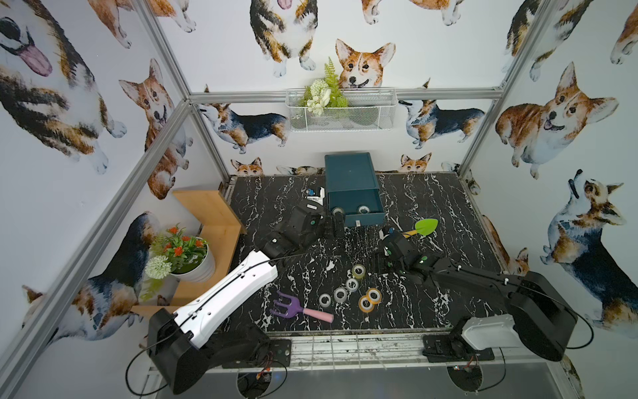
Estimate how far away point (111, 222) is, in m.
0.57
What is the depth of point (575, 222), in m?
0.70
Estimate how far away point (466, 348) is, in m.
0.66
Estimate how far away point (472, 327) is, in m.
0.63
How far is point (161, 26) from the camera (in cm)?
77.5
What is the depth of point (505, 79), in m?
0.92
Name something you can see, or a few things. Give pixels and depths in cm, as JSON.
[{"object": "potted red flower plant", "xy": [191, 260], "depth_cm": 78.1}, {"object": "green fern white flowers", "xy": [321, 94], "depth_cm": 80.9}, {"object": "purple pink toy rake", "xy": [292, 309], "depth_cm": 83.8}]
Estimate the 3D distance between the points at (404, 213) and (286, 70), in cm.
74.1
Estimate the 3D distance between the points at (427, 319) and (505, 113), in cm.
83.1
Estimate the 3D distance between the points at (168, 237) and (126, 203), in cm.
16.2
